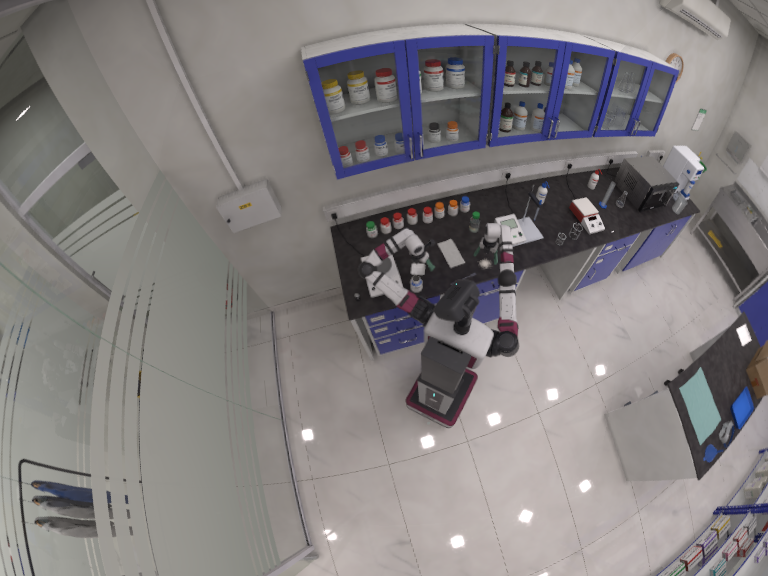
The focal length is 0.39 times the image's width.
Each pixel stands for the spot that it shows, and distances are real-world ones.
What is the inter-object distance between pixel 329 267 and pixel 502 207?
4.678 ft

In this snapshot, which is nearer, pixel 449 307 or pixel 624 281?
pixel 449 307

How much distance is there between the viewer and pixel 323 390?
2.32 m

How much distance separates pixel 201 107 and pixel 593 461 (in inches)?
135.53

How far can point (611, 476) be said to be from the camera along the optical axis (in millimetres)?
1584

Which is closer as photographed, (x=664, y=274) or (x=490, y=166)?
(x=490, y=166)

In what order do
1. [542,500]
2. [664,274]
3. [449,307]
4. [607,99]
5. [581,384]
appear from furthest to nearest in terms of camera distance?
[664,274]
[581,384]
[542,500]
[607,99]
[449,307]

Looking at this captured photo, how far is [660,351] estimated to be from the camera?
200.6 centimetres

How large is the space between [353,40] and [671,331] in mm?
3578

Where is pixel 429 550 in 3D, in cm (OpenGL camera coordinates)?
(32.4, -186.9, -156.5)

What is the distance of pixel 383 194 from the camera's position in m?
1.90

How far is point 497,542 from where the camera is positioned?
59.85 inches

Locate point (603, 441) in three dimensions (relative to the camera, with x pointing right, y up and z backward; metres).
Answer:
(1.759, -1.230, -1.754)

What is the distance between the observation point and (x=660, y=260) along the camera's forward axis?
2.50 m

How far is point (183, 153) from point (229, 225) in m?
0.55

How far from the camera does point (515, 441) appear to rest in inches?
75.38

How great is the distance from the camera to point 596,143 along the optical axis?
1.88m

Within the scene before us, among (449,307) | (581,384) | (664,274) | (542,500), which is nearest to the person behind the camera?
(449,307)

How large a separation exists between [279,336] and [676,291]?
168.44 inches

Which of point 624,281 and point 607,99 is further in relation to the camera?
point 624,281

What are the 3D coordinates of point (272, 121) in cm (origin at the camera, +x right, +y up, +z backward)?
(-57.7, 86.1, -132.8)

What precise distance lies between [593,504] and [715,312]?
2.76 metres

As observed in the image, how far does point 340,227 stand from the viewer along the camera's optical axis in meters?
2.05
